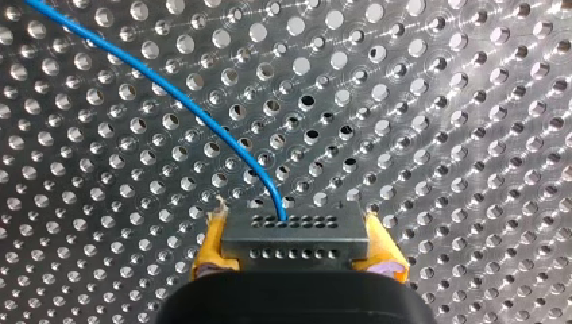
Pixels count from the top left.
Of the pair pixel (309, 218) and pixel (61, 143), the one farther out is pixel (61, 143).
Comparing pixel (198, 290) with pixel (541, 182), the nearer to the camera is pixel (198, 290).
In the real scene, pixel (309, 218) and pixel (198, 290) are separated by 49 mm, point to point.
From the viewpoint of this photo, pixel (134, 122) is 239 mm away.
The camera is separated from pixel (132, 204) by 262 mm.
